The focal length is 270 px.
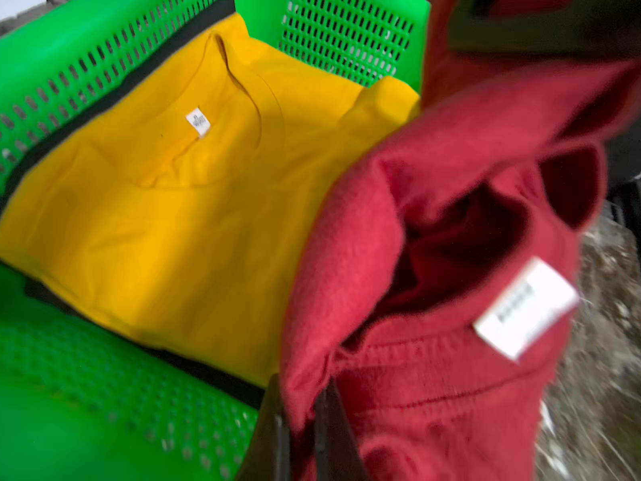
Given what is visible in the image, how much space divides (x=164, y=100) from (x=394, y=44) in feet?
0.736

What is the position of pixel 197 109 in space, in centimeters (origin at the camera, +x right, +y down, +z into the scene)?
(-9.8, -9.8, 20.6)

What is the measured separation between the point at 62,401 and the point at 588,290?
1.363 feet

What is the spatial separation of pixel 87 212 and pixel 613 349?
1.437 ft

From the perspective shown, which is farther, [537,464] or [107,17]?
[537,464]

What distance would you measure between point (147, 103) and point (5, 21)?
225 millimetres

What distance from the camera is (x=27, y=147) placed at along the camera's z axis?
0.138 m

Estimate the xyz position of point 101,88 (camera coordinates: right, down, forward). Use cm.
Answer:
(-14.3, -9.3, 16.4)

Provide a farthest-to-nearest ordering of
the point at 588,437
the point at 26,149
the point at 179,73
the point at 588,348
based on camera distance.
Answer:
the point at 588,348, the point at 588,437, the point at 179,73, the point at 26,149

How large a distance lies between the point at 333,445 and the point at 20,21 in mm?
435

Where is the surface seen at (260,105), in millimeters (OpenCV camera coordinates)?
(-53, -109, 227)

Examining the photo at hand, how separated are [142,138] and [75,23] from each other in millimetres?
64

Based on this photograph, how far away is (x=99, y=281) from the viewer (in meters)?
0.148

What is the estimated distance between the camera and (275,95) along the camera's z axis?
23.4 cm

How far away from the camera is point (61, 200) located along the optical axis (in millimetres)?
147

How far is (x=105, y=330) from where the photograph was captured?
148mm

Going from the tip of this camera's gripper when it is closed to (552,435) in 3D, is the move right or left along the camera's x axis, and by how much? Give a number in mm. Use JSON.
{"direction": "right", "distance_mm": 181}

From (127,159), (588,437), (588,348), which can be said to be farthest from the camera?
(588,348)

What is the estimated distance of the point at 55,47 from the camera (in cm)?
13.4

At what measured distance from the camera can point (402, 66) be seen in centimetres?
28.4

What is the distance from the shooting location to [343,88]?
0.259 meters

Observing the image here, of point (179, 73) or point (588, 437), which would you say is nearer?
point (179, 73)

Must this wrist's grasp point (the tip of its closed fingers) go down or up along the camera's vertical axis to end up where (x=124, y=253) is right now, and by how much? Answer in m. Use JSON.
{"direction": "up", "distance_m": 0.040}

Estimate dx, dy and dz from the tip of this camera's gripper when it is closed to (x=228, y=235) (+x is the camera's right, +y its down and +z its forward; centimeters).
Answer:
(-5.8, -5.1, 8.8)

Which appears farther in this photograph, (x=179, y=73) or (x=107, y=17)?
(x=179, y=73)

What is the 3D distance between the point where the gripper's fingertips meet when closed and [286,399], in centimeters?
2.2

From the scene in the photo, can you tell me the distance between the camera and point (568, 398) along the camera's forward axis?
0.770 ft
